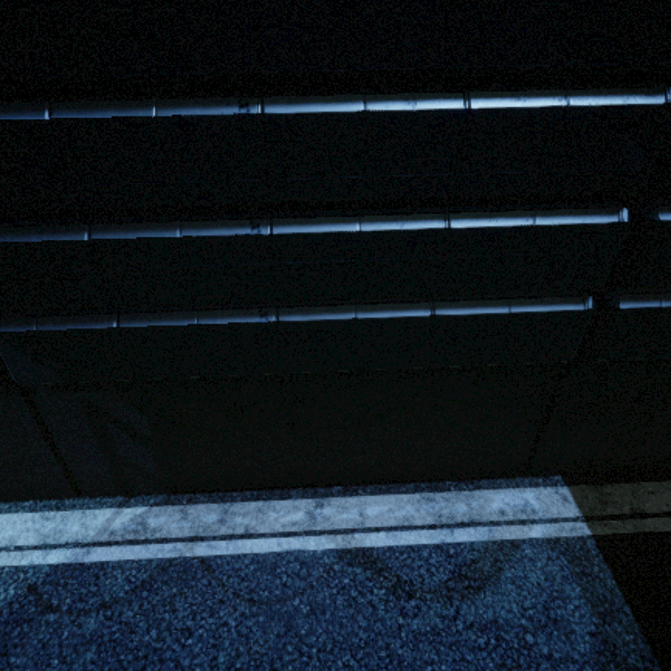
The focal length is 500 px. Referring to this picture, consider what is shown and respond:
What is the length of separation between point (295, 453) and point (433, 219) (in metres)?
3.48

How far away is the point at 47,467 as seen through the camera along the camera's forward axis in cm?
609

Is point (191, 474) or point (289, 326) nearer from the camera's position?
point (289, 326)

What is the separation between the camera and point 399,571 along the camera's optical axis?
19.4ft

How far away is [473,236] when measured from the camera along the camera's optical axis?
4297 millimetres

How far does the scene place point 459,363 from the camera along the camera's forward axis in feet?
17.2

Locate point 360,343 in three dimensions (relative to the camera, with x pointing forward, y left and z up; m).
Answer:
(4.95, -0.24, -0.08)

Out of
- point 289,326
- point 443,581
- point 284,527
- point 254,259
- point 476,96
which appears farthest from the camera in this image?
point 284,527

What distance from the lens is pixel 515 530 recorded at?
251 inches

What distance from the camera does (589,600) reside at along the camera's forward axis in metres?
5.73

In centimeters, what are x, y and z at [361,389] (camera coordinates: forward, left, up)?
(566, -30, -62)

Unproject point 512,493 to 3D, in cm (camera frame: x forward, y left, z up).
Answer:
(678, -237, -212)

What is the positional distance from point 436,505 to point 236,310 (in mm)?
3874

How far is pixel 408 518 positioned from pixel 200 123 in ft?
17.2

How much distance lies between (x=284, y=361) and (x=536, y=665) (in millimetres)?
4046

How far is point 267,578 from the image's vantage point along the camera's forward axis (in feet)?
19.1

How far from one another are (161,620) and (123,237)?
419 cm

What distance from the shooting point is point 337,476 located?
21.8ft

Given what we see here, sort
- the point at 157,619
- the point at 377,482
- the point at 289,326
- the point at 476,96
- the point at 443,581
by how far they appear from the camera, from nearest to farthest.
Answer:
1. the point at 476,96
2. the point at 289,326
3. the point at 157,619
4. the point at 443,581
5. the point at 377,482

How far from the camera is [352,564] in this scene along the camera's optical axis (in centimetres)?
597

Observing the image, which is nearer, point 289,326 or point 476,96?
point 476,96

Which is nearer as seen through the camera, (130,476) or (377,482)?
(130,476)

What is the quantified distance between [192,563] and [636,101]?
634 cm
